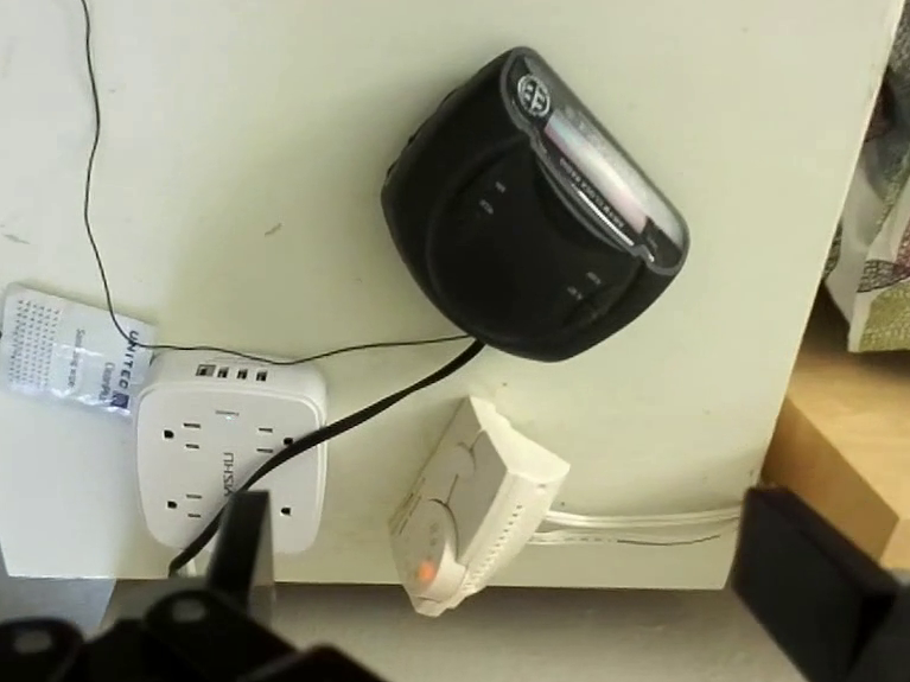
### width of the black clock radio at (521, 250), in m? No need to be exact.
Around 0.13 metres across.

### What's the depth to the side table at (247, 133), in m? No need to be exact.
Estimated at 0.41 metres.

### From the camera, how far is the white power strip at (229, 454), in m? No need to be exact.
I'd estimate 0.46 metres.

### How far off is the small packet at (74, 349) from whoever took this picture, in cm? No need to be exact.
47 centimetres or so.

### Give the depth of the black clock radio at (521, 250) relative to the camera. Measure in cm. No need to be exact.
It's about 39 centimetres away.

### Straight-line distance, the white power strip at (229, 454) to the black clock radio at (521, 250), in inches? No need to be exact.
7 inches

